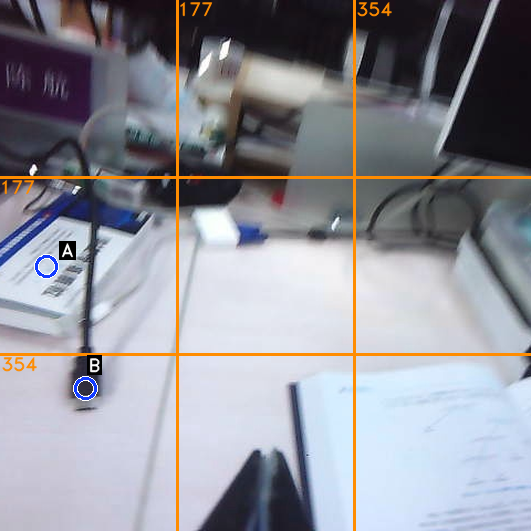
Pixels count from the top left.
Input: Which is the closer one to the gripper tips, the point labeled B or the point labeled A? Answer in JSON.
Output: {"value": "point labeled B"}
